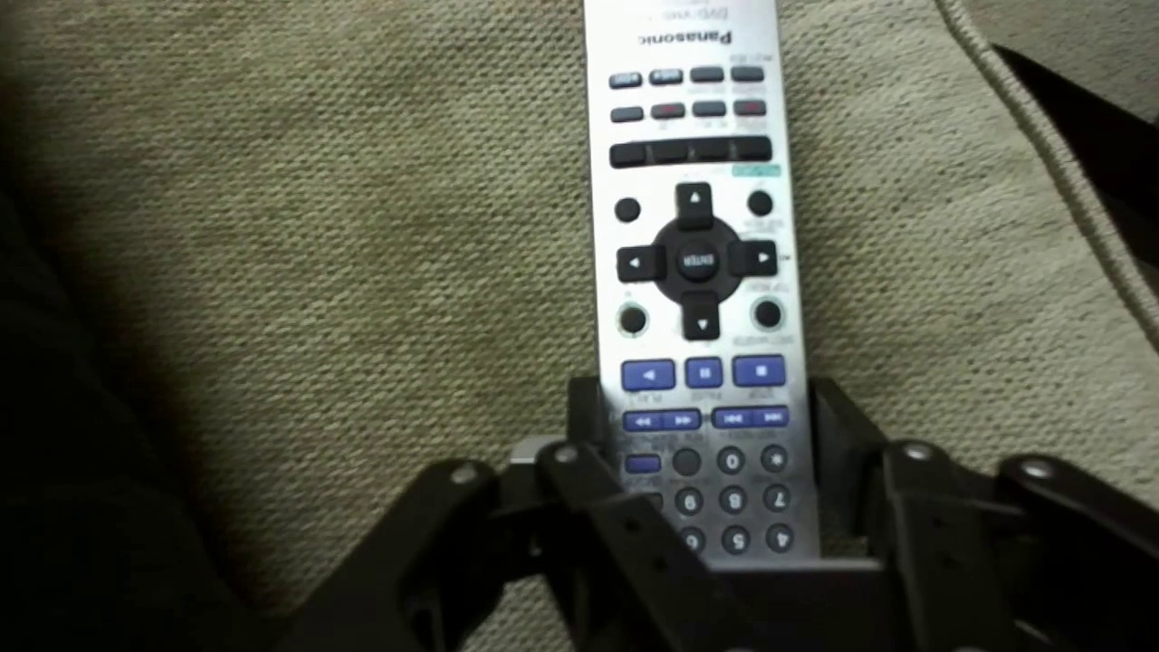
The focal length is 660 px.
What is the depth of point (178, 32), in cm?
21.1
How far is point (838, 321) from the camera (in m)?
0.189
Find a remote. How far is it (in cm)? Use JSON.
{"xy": [698, 288], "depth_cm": 16.0}
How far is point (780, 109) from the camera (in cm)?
16.6
